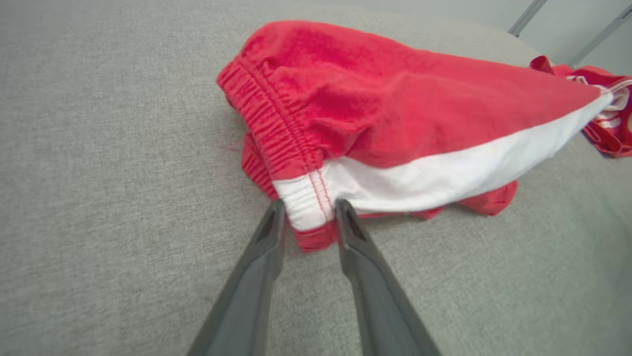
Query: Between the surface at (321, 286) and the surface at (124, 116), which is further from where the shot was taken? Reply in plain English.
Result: Of the pair the surface at (124, 116) and the surface at (321, 286), the one farther out is the surface at (124, 116).
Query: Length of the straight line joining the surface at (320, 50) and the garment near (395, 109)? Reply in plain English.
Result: The actual distance between the surface at (320, 50) and the garment near (395, 109) is close to 0.051 m.
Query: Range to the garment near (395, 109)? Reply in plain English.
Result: The garment near (395, 109) is at a depth of 0.115 m.
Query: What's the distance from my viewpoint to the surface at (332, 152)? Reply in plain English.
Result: In this image, the depth of the surface at (332, 152) is roughly 0.109 m.
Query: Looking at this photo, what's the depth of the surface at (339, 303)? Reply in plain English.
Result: Along the camera's viewing axis, the surface at (339, 303) is 0.118 m out.
